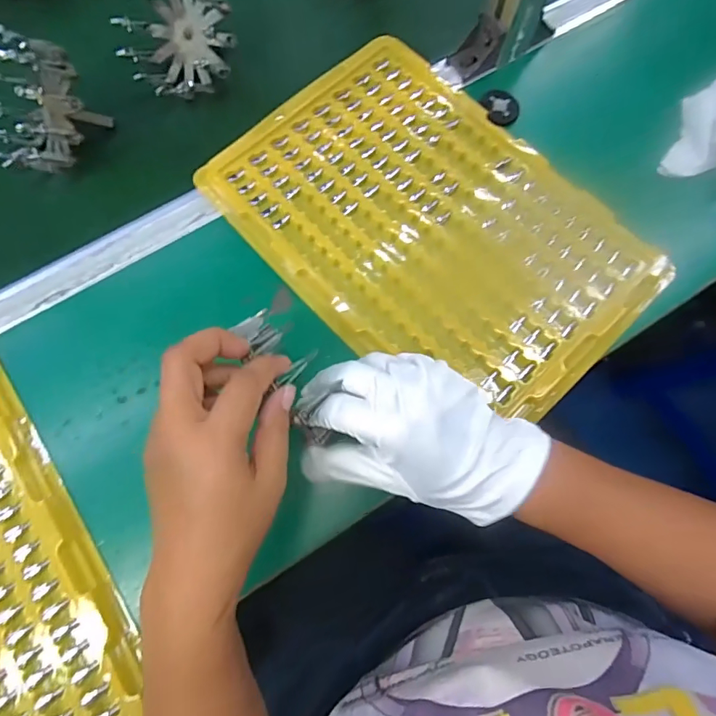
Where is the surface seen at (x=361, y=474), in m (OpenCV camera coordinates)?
(0.002, 0.077, 0.303)

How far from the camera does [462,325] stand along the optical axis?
0.397 metres

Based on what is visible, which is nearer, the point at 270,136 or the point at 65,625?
the point at 65,625

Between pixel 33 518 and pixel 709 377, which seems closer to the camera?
pixel 33 518

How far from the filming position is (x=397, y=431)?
276mm

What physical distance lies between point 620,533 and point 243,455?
0.814ft

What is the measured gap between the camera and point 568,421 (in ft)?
3.800

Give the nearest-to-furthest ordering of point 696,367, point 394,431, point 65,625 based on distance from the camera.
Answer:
1. point 394,431
2. point 65,625
3. point 696,367

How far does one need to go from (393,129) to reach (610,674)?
1.481 ft

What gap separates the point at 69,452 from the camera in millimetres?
374

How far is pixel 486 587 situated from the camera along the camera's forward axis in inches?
15.78

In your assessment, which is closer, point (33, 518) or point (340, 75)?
point (33, 518)

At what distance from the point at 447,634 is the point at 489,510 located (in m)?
0.100

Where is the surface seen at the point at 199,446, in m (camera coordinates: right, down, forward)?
(-0.080, 0.045, 0.231)

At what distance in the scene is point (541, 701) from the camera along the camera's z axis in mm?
218

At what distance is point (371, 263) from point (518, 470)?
0.719ft

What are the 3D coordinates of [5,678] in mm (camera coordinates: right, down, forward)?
(-249, 226, 323)

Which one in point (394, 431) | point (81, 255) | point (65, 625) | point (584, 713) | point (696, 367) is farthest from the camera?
point (696, 367)

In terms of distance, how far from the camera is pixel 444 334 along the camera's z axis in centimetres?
39.5

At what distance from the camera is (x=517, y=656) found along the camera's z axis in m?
0.253

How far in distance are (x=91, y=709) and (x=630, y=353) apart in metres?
1.126

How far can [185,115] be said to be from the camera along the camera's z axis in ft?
1.566

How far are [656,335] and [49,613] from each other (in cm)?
114.6
